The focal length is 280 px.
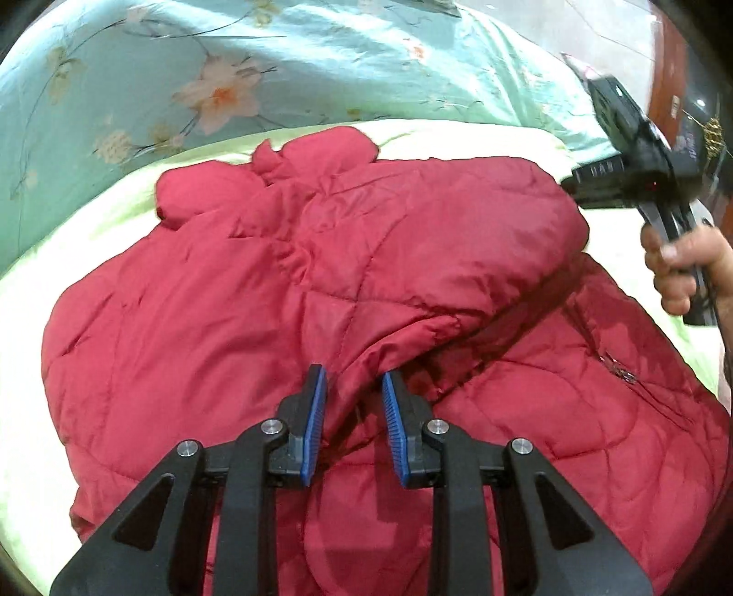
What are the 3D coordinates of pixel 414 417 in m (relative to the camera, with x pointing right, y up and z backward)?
(0.020, -0.037, -0.082)

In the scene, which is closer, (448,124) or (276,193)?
(276,193)

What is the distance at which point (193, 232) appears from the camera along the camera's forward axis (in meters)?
0.187

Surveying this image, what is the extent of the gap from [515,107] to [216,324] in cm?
76.6

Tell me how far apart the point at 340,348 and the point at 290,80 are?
0.343 m

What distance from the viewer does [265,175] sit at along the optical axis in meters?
0.259

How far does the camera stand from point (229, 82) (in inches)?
9.45

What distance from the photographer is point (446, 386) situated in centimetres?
14.6

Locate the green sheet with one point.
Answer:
(55,238)

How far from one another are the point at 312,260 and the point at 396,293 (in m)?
0.058

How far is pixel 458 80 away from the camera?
0.395 metres

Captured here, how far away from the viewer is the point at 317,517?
102mm

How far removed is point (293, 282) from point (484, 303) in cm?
9.9

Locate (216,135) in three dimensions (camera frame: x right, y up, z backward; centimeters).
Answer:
(-17.6, 21.3, -29.2)

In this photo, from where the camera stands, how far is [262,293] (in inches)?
5.48

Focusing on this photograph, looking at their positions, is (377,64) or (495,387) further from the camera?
(377,64)

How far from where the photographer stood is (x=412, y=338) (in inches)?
4.40
